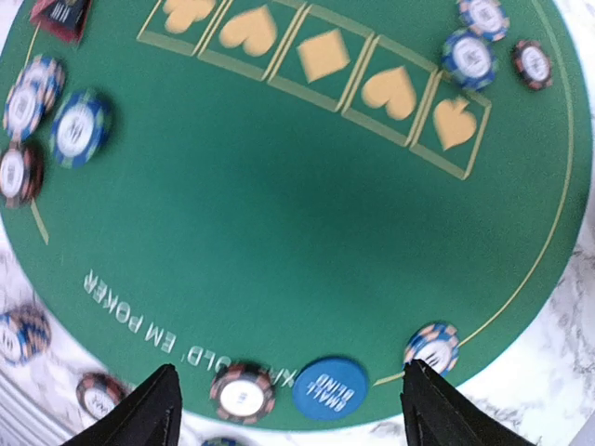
Does pixel (x=325, y=94) lie farther from the camera than pixel (x=557, y=334)? True or false?
false
Tell me how far into the scene pixel (x=52, y=217) sits, measured from the camera. Give it in cm. Round it. Leave out the unit.
17
depth of pixel (x=86, y=242)
Give it in cm. Round it. Leave out the unit.
17
What distance is there between pixel (x=180, y=229) and pixel (x=557, y=334)? Give it in cm. Round it. Leave out the unit.
31
